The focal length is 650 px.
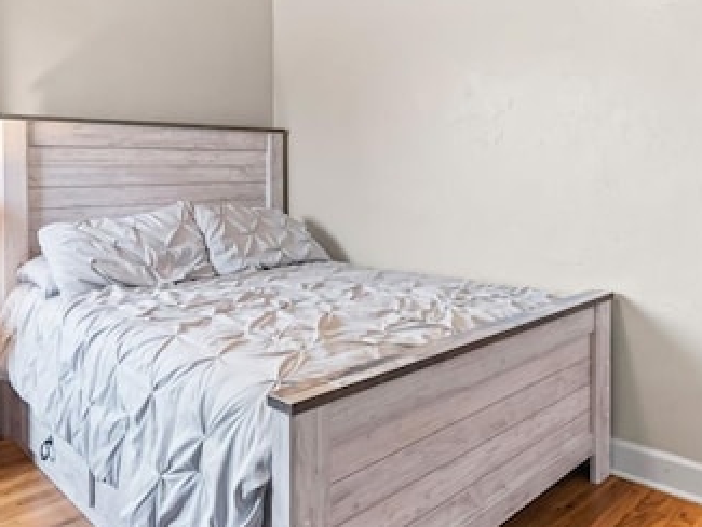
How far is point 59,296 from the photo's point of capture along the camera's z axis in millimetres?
2697

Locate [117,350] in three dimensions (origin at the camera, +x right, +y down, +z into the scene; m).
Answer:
(-0.70, 0.25, 2.06)

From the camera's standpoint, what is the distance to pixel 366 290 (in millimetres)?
2723

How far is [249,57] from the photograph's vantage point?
3.89 metres

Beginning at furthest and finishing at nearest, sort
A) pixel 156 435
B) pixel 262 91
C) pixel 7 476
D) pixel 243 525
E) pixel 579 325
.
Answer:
pixel 262 91 > pixel 7 476 > pixel 579 325 > pixel 156 435 > pixel 243 525

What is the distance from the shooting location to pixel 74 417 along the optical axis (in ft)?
7.24

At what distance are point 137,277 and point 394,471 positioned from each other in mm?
1593

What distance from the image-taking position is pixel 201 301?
2.53 m

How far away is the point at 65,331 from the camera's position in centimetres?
239

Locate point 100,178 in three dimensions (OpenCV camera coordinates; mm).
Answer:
(-1220, -432, 3267)

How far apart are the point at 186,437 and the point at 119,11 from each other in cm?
253

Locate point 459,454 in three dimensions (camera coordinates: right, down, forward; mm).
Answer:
(303, 519, 1845)

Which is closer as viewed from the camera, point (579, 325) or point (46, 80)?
point (579, 325)

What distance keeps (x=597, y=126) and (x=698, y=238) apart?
0.57 metres

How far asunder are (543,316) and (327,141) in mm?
2004

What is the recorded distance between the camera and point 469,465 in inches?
74.1

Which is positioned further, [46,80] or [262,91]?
[262,91]

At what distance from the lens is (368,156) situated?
3455 mm

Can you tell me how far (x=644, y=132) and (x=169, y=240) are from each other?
81.7 inches

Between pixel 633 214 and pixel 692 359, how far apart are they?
55 cm

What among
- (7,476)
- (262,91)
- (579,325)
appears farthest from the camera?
(262,91)

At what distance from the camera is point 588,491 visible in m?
2.43

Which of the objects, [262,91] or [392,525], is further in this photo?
[262,91]
